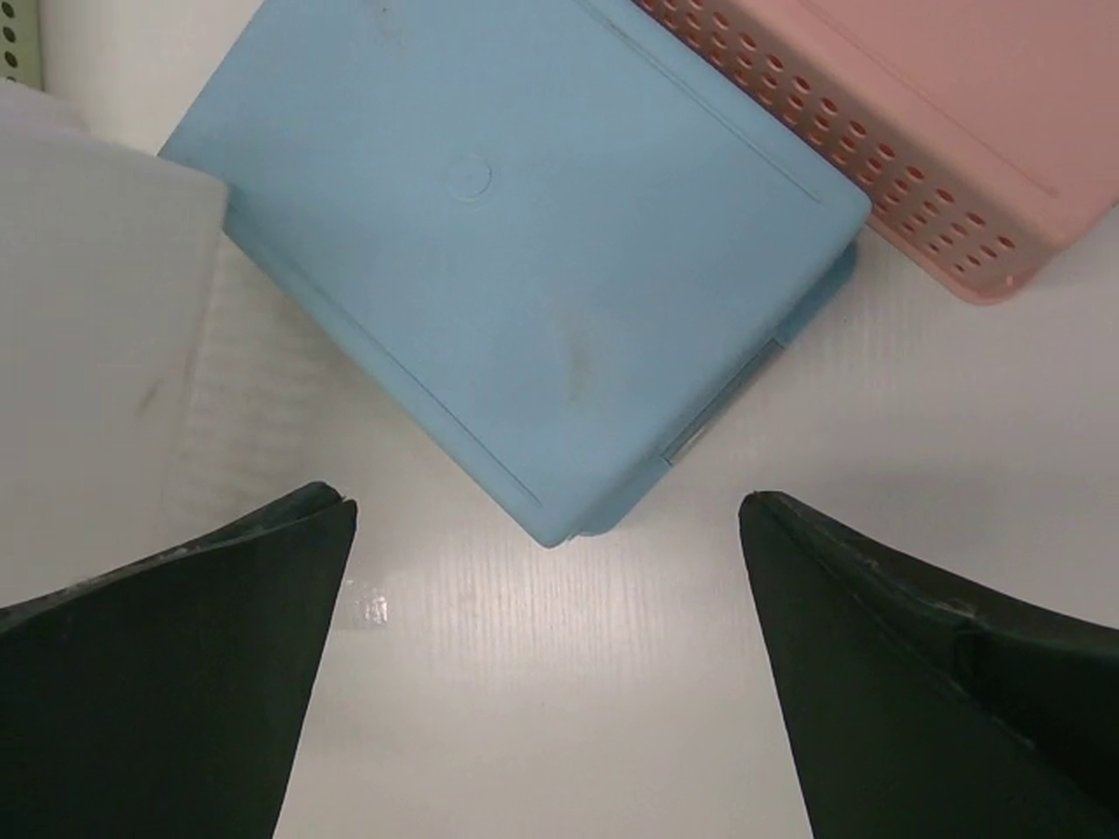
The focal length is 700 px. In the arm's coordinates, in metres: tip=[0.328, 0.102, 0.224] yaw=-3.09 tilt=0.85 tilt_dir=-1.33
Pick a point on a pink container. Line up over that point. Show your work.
Pink container: pixel (969, 112)
Going straight down, the gripper lands at: (642, 449)
Gap right in the picture ≈ 0.121 m
Gap up in the picture ≈ 0.126 m
Picture right, in the arm's axes = (cos(yaw), sin(yaw)) = (cos(-3.09), sin(-3.09)) = (-0.999, -0.052)
Picture up, in the arm's axes = (-sin(yaw), cos(yaw)) = (0.052, -0.999)
Move = gap right × picture right + gap up × picture up = 0.121 × (-0.999, -0.052) + 0.126 × (0.052, -0.999) = (-0.114, -0.132) m
Goal = tip + move = (0.328, 0.102) + (-0.114, -0.132) = (0.214, -0.030) m
Length of the move = √((-0.114)² + (-0.132)²) = 0.174 m
Lined up already (within 0.02 m)? 0.174 ≥ 0.02, so no
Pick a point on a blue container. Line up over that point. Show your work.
Blue container: pixel (530, 210)
Going straight down, the gripper lands at: (642, 449)
Gap right in the picture ≈ -0.036 m
Gap up in the picture ≈ 0.099 m
Picture right, in the arm's axes = (cos(yaw), sin(yaw)) = (cos(-3.09), sin(-3.09)) = (-0.999, -0.052)
Picture up, in the arm's axes = (-sin(yaw), cos(yaw)) = (0.052, -0.999)
Move = gap right × picture right + gap up × picture up = -0.036 × (-0.999, -0.052) + 0.099 × (0.052, -0.999) = (0.041, -0.097) m
Goal = tip + move = (0.328, 0.102) + (0.041, -0.097) = (0.369, 0.005) m
Length of the move = √(0.041² + (-0.097)²) = 0.105 m
Lined up already (within 0.02 m)? 0.105 ≥ 0.02, so no
